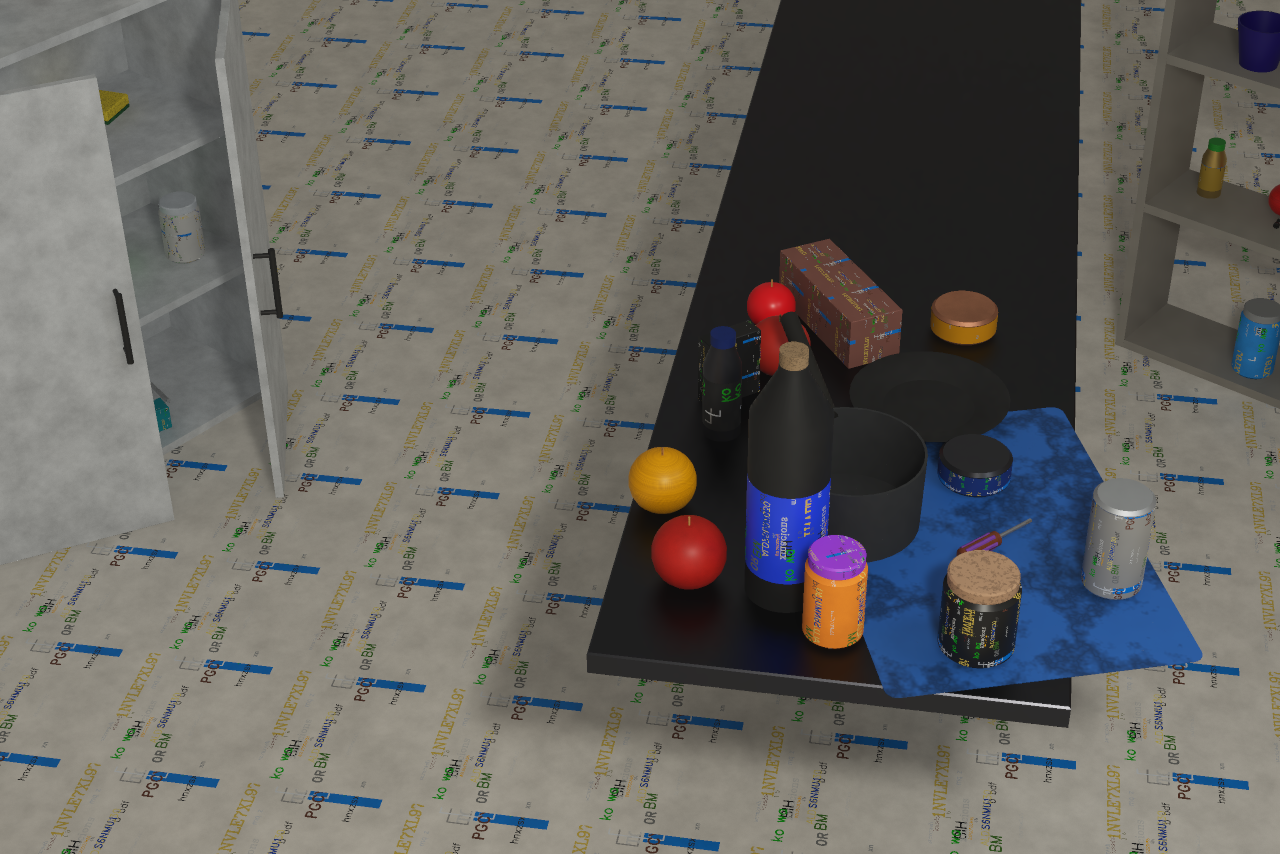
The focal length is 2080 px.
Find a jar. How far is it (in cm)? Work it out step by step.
Position in the image: (835, 592)
Edge pixels: (830, 648), (838, 535)
Apparent span = √((838 - 830)² + (648 - 535)²) = 113 px
True span ≈ 12.0 cm
Distance = focal length · true span / apparent span = 2080 · 12.0 / 113 = 220.9 cm
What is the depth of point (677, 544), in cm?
223.2
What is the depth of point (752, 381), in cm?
256.9
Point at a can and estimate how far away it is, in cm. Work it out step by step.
Position in the image: (1118, 538)
Edge pixels: (1108, 598), (1127, 479)
Apparent span = √((1127 - 1108)² + (598 - 479)²) = 121 px
True span ≈ 13.3 cm
Distance = focal length · true span / apparent span = 2080 · 13.3 / 121 = 228.6 cm
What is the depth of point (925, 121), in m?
3.17
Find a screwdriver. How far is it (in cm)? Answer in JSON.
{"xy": [989, 540], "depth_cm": 231.2}
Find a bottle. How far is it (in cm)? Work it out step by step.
Position in the image: (786, 481)
Edge pixels: (747, 476), (830, 478)
Apparent span = √((830 - 747)² + (478 - 476)²) = 83 px
True span ≈ 8.6 cm
Distance = focal length · true span / apparent span = 2080 · 8.6 / 83 = 215.5 cm
